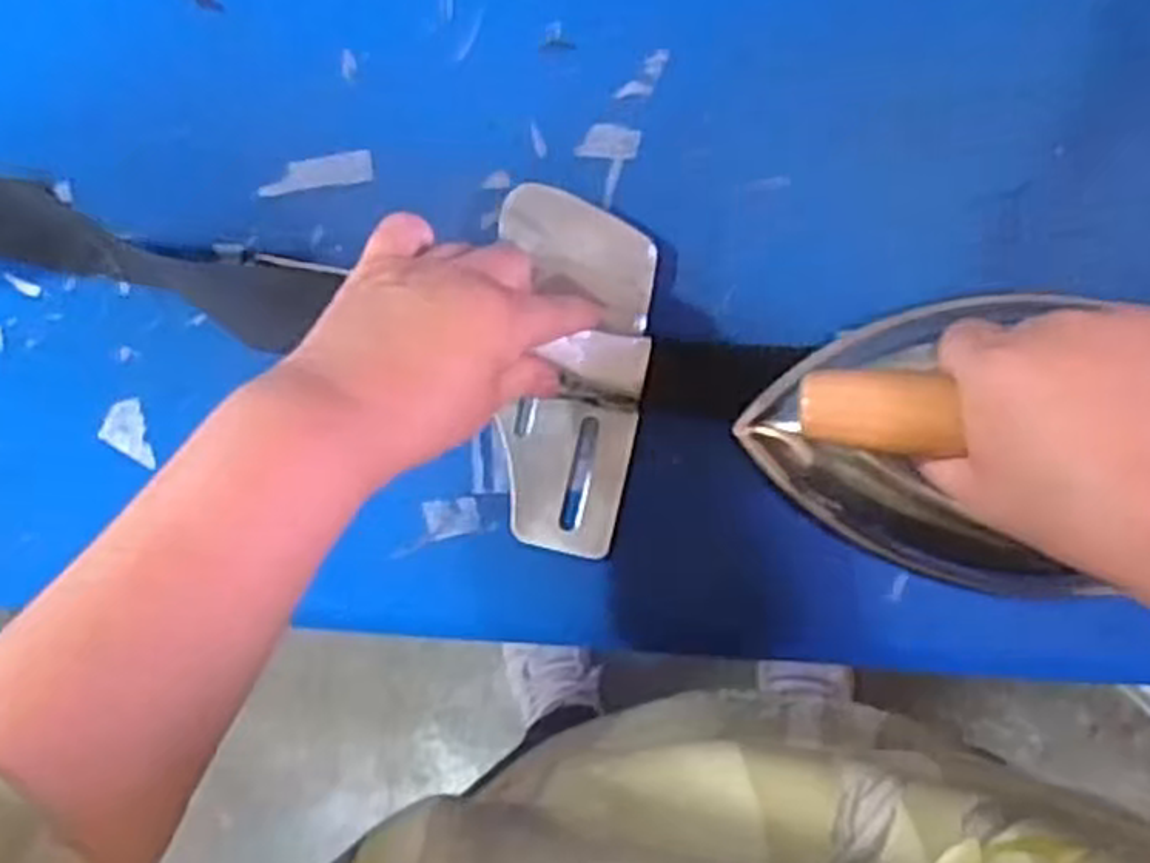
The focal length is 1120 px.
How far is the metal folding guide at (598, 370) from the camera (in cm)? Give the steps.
Edge pixels: (579, 197), (574, 557)
True span ≈ 16.8 cm
Span in the image = sqrt((579 - 574)^2 + (557 - 197)^2) = 360 px
Distance from the camera = focal length * true span / span in the image = 1120 * 16.8 / 360 = 52.3 cm
